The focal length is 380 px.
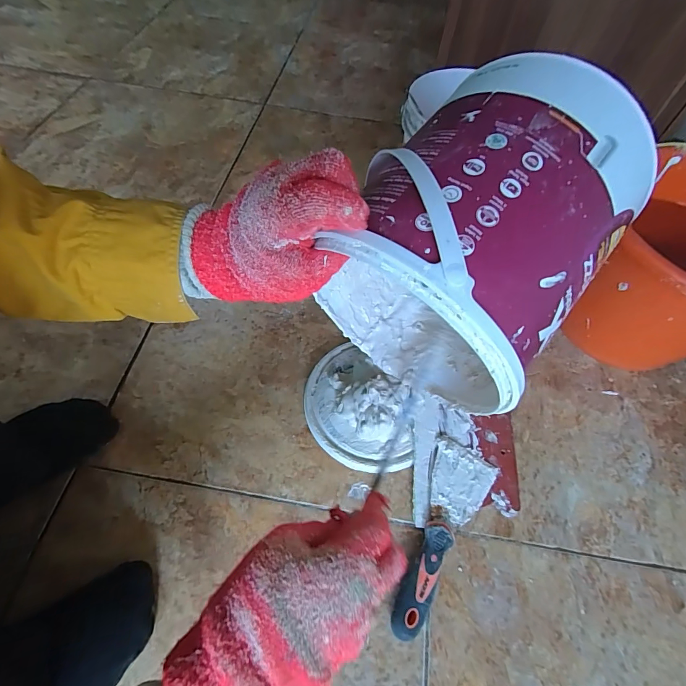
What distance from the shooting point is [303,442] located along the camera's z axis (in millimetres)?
457

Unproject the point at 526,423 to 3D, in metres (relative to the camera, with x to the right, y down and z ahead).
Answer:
(0.237, 0.104, 0.487)

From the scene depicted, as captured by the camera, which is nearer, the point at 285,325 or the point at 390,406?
the point at 390,406

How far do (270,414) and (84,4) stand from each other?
1395 mm

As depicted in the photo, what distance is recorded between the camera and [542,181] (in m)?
0.212

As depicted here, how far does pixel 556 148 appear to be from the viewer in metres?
0.216

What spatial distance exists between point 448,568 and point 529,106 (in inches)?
16.38

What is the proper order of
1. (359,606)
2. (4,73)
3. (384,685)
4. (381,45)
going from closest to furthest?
1. (359,606)
2. (384,685)
3. (4,73)
4. (381,45)

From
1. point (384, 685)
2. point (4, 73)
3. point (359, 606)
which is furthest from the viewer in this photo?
point (4, 73)

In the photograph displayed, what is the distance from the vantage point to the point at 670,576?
15.92 inches

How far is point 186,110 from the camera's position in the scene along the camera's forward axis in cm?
82.4

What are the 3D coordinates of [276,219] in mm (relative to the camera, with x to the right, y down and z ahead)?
(-35, -65, 198)

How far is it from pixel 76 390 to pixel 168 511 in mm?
201

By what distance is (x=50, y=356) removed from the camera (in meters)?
0.496

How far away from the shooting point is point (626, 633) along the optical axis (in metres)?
0.376

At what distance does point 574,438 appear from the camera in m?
0.479

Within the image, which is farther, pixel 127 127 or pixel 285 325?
pixel 127 127

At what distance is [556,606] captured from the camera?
1.260ft

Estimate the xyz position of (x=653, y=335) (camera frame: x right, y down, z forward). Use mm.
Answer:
(371, -9, 449)

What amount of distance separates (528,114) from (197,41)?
1143 millimetres

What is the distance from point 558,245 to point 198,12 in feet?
4.449

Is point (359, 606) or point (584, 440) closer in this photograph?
point (359, 606)

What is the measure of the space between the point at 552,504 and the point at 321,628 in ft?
1.157
